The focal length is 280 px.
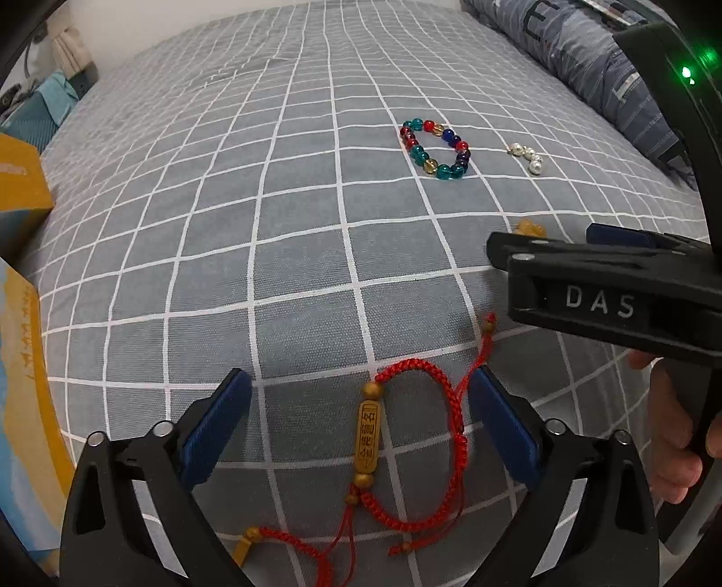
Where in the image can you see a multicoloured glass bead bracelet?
(436, 149)

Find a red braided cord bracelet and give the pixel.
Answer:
[420,434]

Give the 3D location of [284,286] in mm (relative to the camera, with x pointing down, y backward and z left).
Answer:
(-5, -128, 35)

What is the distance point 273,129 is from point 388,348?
202 mm

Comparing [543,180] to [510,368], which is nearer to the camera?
[510,368]

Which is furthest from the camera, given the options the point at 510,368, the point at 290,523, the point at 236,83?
the point at 236,83

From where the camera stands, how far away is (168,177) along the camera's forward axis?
17.3 cm

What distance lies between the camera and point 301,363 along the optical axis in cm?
11.3

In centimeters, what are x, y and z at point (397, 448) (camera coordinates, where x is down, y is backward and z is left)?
(6.0, -9.8, -1.5)

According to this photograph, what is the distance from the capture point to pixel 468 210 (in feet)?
0.501

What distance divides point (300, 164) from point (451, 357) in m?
0.153

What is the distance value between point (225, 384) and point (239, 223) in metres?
0.095

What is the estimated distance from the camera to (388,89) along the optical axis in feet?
0.803

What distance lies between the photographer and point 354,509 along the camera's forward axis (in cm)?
8.7

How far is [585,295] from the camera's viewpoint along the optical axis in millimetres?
64

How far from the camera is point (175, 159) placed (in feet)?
0.610

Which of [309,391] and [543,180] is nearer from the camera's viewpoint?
[309,391]

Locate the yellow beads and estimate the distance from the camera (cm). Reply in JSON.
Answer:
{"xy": [530, 226], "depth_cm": 14.4}

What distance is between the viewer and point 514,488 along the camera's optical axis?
0.087m

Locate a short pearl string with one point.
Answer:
(528, 158)

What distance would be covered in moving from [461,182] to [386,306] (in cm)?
10.7
